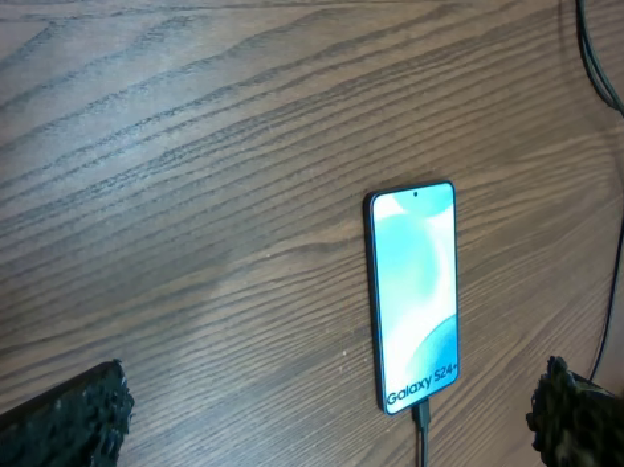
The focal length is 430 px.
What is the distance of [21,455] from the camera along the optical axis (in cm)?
6.8

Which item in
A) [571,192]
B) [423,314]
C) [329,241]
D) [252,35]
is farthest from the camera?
[571,192]

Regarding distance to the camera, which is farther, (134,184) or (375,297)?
(375,297)

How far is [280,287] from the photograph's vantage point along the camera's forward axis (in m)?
0.247

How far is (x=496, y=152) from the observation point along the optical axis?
32.9cm

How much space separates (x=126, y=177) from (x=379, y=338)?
179mm

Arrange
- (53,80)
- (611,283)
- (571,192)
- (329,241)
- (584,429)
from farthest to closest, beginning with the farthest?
(611,283), (571,192), (329,241), (53,80), (584,429)

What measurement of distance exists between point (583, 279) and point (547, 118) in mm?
182

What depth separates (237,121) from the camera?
222mm

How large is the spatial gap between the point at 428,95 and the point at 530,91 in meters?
0.119

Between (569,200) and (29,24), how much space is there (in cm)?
42.1

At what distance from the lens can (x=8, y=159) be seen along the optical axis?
0.580ft

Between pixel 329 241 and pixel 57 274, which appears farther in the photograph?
pixel 329 241

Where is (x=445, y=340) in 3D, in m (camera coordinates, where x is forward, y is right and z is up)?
(0.313, 0.100, -0.080)

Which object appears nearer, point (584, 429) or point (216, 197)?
point (584, 429)

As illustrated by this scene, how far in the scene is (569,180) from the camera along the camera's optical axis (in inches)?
15.35

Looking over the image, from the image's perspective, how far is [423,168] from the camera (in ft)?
0.957

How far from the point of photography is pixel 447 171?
0.997 ft

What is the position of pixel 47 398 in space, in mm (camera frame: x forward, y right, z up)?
(76, -45, -29)

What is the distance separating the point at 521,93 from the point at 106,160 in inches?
12.07

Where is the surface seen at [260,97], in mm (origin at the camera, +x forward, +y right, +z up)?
(226, -26, 71)

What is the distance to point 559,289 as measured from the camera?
40.6cm

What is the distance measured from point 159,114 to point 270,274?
3.91 inches
